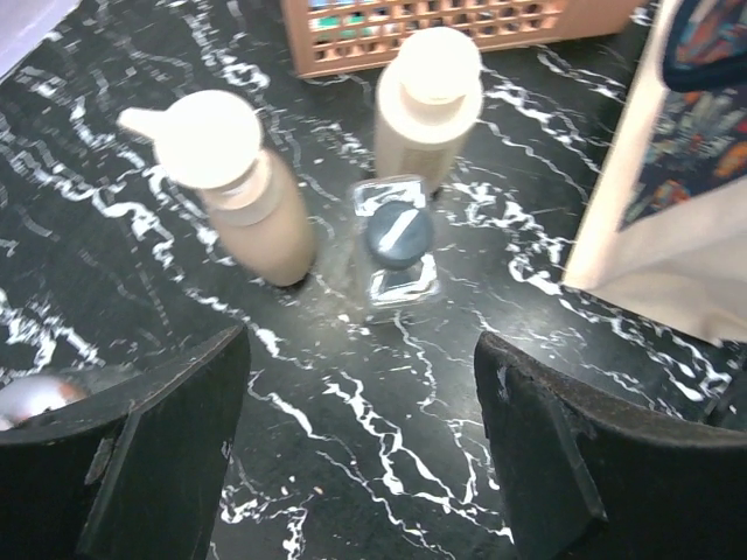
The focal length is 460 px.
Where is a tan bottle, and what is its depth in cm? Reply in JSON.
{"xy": [428, 90], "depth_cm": 26.8}
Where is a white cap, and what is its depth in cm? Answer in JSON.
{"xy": [439, 63], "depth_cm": 26.9}
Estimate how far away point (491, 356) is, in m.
0.126
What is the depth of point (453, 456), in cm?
39.0
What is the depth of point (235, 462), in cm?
38.7
